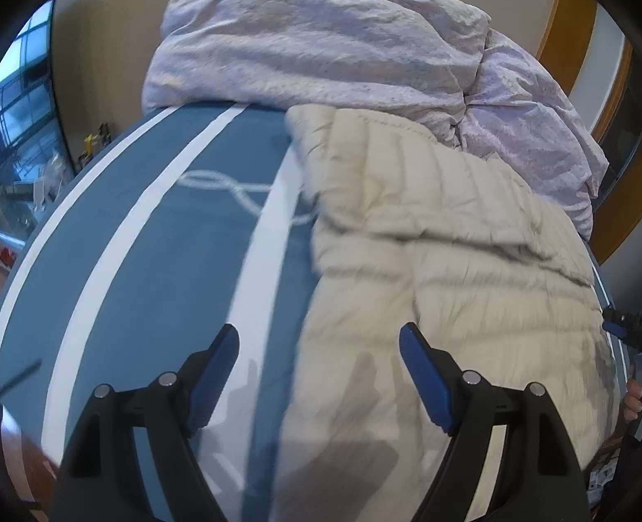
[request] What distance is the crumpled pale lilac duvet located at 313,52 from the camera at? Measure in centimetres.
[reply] 31.8 centimetres
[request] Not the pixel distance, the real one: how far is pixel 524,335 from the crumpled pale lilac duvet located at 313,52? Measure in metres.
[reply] 0.482 metres
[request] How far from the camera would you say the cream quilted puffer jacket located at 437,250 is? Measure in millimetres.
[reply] 200 millimetres
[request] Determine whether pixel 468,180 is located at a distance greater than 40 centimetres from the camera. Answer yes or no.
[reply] No
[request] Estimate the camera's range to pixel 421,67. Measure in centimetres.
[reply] 32.3 centimetres
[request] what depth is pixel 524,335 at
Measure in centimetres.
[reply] 16.4 centimetres
